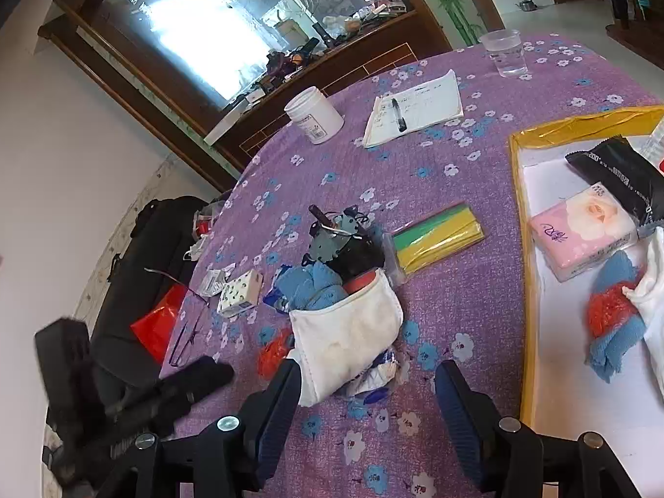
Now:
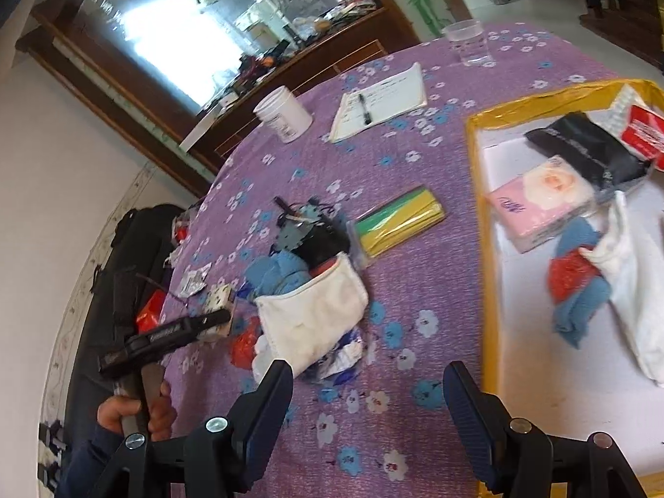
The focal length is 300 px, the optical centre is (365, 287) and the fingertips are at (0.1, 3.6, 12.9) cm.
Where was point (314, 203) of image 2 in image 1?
[350, 214]
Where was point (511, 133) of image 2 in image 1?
[552, 153]
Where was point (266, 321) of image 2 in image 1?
[299, 337]
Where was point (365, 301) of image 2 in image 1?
[400, 320]
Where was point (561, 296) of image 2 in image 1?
[599, 332]
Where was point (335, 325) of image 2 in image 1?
[371, 345]
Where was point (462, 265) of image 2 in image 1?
[500, 290]
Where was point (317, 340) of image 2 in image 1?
[352, 359]
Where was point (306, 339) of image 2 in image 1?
[341, 358]
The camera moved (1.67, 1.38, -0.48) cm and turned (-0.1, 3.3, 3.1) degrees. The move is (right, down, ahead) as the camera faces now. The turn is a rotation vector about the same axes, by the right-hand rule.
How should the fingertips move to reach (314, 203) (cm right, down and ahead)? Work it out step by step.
Same point in image 1: (350, 214)
Lens distortion: too large to triangulate
Estimated depth ≈ 28.7 cm
Right of the camera ≈ -5.1 cm
Down from the camera ≈ -8.3 cm
Offset = (right, down, depth) - fingertips = (-5.1, -8.3, 28.7) - (0.1, 3.6, 12.9) = (-5.2, -11.9, 15.8) cm
Would closing now pinch that exact spot? no
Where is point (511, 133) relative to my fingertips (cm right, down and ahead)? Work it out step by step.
Same point in image 1: (552, 153)
Lens distortion: too large to triangulate
Estimated depth ≈ 24.8 cm
Right of the camera ≈ 14.8 cm
Down from the camera ≈ -15.6 cm
Offset = (right, down, depth) - fingertips = (14.8, -15.6, 24.8) - (0.1, 3.6, 12.9) = (14.7, -19.2, 11.9) cm
Would closing now pinch that exact spot? no
